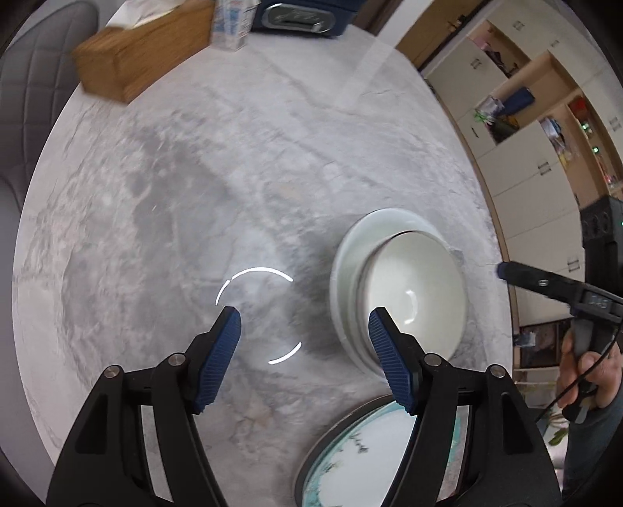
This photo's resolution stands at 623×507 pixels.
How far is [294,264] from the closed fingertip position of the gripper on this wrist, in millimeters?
124

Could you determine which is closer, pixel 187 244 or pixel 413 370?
pixel 413 370

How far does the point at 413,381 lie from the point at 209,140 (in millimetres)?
303

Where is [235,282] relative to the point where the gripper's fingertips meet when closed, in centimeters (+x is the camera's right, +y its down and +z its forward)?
(-6.9, -0.5, 9.6)

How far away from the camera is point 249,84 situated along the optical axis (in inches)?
11.98

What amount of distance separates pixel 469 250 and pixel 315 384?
1.153 ft

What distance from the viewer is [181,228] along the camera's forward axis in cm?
22.1

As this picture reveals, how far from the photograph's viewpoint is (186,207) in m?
0.228

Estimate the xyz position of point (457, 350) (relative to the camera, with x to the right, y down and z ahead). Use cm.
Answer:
(23.8, 15.6, 30.2)

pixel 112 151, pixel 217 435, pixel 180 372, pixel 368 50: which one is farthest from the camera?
pixel 368 50

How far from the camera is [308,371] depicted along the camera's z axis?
0.226 metres

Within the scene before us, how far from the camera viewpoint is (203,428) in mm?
173

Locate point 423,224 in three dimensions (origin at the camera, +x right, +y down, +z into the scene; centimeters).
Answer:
(12.2, -2.8, 23.1)

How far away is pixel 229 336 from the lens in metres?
0.098

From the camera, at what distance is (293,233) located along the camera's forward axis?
261mm

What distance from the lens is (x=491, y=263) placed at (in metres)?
0.395

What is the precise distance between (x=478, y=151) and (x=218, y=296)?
118.50 inches

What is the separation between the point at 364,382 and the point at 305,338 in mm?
91

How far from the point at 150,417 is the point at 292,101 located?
447 millimetres

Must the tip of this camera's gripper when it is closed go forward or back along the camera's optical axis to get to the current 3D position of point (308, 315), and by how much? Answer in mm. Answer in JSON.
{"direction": "forward", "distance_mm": 111}

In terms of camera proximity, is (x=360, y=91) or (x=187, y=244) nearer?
(x=187, y=244)

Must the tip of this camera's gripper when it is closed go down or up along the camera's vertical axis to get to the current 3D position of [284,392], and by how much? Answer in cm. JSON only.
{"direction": "down", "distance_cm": 10.6}

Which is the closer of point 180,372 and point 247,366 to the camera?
point 180,372

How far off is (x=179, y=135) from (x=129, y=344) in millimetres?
245

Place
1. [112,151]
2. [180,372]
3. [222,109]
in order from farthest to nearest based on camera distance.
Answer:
1. [222,109]
2. [112,151]
3. [180,372]

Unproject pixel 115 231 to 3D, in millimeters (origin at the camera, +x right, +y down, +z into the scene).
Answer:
(-200, -21, 195)

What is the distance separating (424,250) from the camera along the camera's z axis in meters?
0.201
